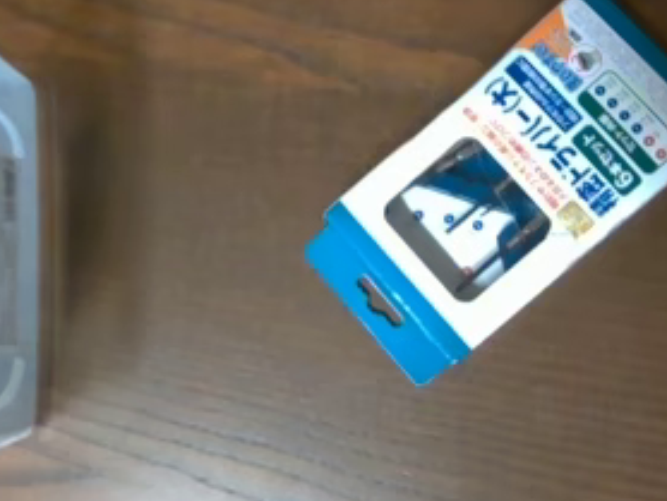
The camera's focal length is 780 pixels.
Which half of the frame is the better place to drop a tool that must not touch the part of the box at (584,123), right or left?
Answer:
left
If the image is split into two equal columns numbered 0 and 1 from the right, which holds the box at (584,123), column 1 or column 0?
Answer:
column 0
